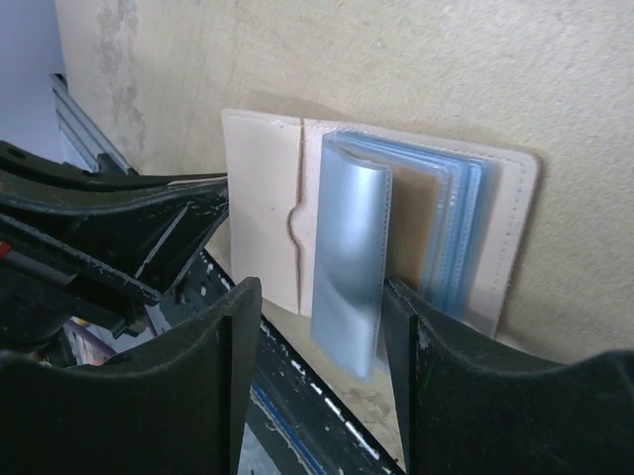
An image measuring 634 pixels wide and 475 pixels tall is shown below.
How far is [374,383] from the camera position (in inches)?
7.96

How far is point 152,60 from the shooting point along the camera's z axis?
29.9 cm

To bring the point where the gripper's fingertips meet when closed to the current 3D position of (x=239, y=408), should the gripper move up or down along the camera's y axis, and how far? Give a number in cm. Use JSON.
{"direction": "down", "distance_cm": 3.1}

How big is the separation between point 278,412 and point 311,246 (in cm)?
15.2

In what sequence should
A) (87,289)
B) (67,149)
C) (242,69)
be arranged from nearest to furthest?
(87,289) → (242,69) → (67,149)

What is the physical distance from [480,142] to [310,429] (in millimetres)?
213

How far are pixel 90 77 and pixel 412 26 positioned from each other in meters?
0.42

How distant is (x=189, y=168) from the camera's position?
0.30 meters

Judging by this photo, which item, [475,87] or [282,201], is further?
[282,201]

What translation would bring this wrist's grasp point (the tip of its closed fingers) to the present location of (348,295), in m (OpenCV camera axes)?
(0.011, 0.006, 0.010)

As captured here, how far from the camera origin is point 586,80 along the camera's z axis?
10.4 cm

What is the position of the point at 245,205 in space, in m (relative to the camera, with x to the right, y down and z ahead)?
(-0.044, -0.021, 0.218)

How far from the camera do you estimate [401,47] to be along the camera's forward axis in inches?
5.60

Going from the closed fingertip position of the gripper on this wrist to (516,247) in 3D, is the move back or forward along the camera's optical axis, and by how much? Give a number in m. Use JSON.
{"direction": "back", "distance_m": 0.020}

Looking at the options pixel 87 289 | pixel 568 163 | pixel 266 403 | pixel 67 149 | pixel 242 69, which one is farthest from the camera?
pixel 67 149

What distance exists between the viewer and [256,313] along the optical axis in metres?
0.14

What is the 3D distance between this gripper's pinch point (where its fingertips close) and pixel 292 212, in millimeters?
58

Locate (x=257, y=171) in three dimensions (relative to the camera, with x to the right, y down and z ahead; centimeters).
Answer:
(-3.5, -3.7, 20.4)

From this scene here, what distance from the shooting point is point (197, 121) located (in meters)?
0.27

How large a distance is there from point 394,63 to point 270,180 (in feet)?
0.27

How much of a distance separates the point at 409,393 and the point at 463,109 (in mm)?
93

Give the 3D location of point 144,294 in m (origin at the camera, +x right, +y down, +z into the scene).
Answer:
(-0.099, 0.028, 0.213)

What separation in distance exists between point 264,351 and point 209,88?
182mm

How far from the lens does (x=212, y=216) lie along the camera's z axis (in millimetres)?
230

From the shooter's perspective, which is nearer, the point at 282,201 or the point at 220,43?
the point at 282,201

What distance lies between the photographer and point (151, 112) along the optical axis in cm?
32.5

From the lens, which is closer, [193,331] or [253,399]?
[193,331]
